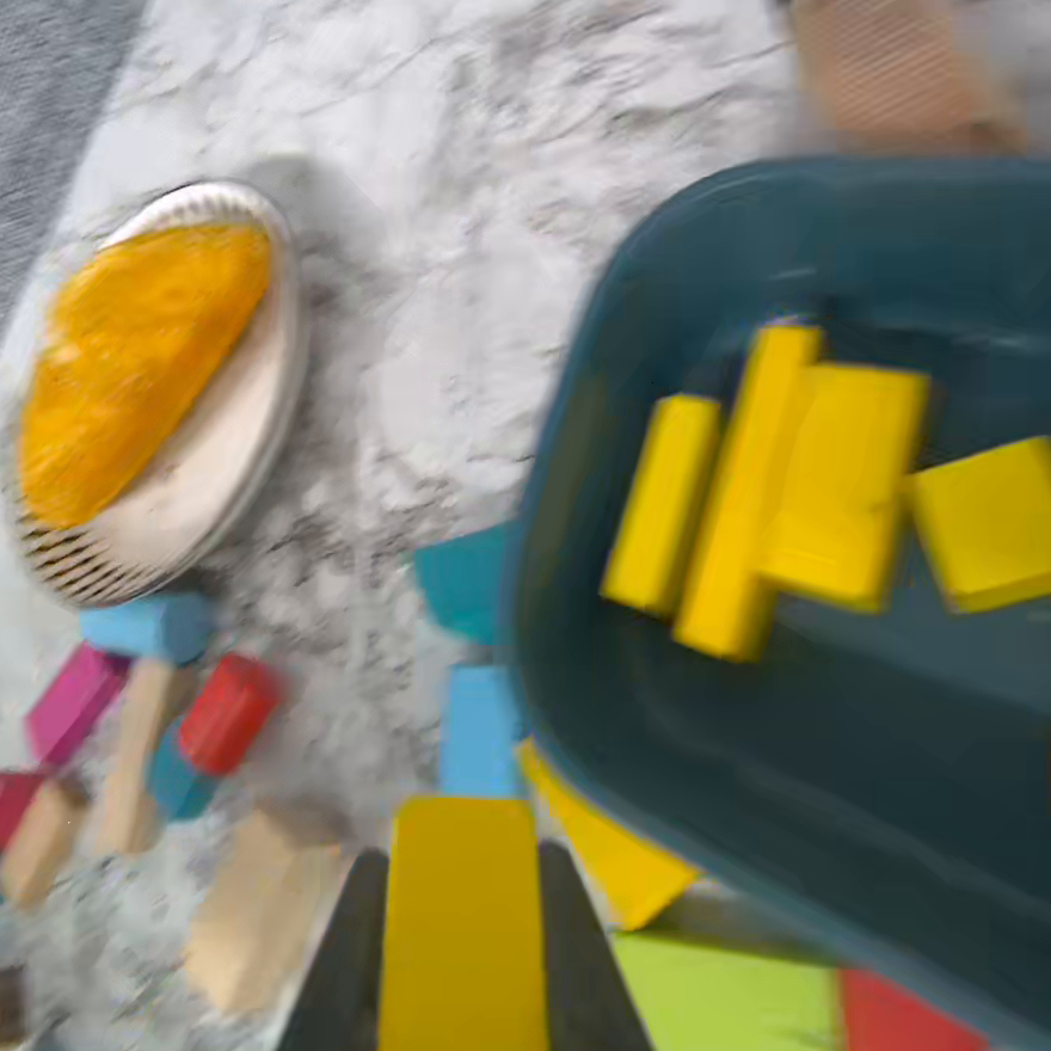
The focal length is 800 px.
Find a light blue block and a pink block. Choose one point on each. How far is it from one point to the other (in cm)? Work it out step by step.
Light blue block: at (161, 625), depth: about 35.5 cm
Pink block: at (90, 680), depth: about 39.0 cm
Offset in the image plane: about 5.8 cm
Depth offset = 39.0 - 35.5 = 3.5 cm
Straight-line distance = sqrt(offset in the image plane^2 + depth offset^2) = sqrt(5.8^2 + 3.5^2) = 6.8 cm
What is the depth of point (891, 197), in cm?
20.6
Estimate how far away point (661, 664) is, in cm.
25.6
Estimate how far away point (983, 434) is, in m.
0.226
